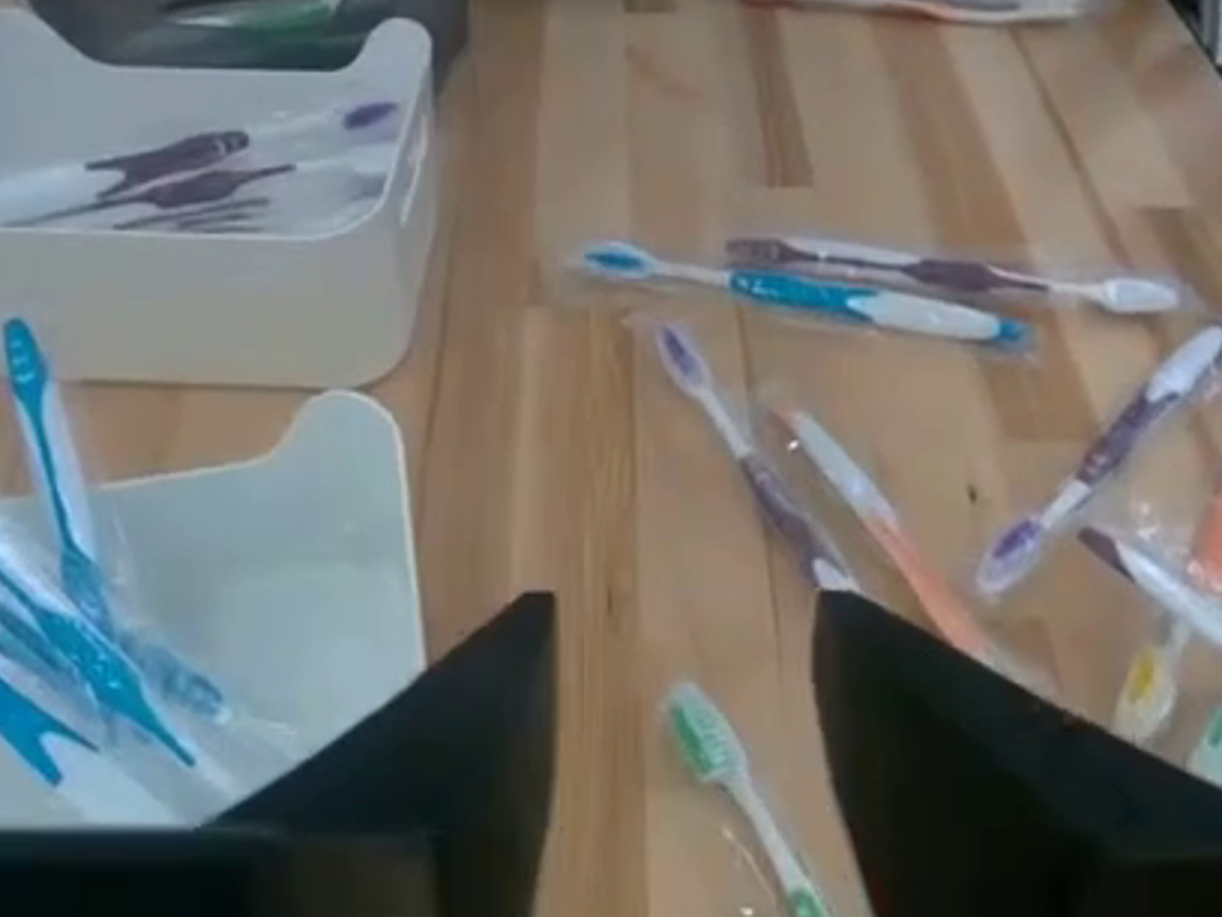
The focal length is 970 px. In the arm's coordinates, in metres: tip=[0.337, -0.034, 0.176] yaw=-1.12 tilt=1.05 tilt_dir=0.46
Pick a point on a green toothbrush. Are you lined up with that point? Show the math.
Green toothbrush: at (750, 816)
Spot straight below the gripper: below the picture
Error right in the picture ≈ 0.024 m
Error up in the picture ≈ 0.045 m
Picture right, in the arm's axes = (cos(yaw), sin(yaw)) = (cos(-1.12), sin(-1.12)) = (0.436, -0.900)
Picture up, in the arm's axes = (-sin(yaw), cos(yaw)) = (0.900, 0.436)
Move = error right × picture right + error up × picture up = 0.024 × (0.436, -0.900) + 0.045 × (0.900, 0.436) = (0.051, -0.002) m
Goal = tip + move = (0.337, -0.034) + (0.051, -0.002) = (0.388, -0.036) m
Length of the move = √(0.051² + (-0.002)²) = 0.051 m
Lined up (within 0.02 m)? 0.051 ≥ 0.02, so no
